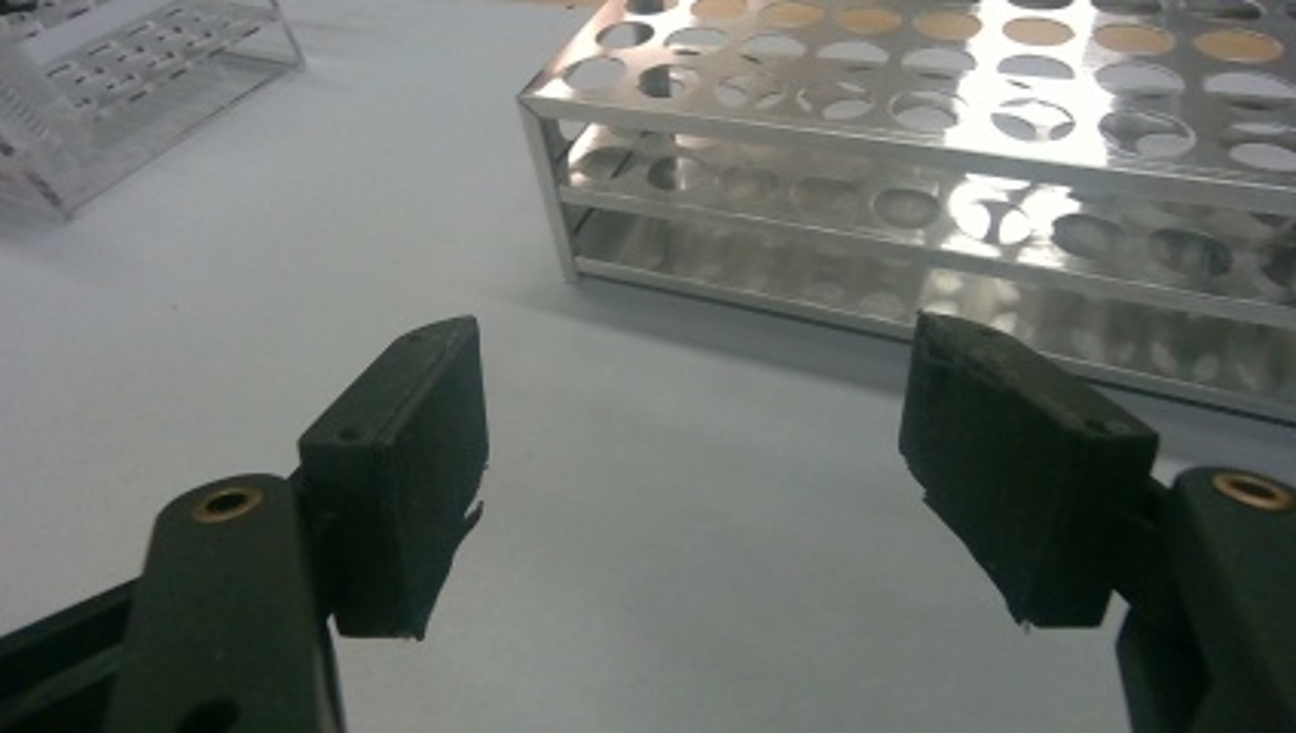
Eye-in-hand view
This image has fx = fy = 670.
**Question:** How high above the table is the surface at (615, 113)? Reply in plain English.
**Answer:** Its height is 0.071 meters.

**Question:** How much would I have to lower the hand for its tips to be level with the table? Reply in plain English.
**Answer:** I'd estimate 0.073 meters.

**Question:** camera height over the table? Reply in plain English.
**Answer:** It's 0.163 meters up.

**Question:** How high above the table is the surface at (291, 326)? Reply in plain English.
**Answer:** Its height is 0.000 meters.

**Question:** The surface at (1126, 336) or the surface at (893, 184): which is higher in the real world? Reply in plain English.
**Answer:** The surface at (893, 184) is higher.

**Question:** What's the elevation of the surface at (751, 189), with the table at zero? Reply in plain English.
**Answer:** It's 0.048 meters up.

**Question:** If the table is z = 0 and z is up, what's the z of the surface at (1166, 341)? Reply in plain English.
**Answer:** Its height is 0.023 meters.

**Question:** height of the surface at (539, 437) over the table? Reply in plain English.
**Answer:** Its height is 0.000 meters.

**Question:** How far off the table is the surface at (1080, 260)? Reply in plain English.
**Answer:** It's 0.046 meters up.

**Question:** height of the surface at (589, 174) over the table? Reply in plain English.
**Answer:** Its height is 0.044 meters.

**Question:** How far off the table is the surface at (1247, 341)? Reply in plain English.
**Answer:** It's 0.028 meters up.

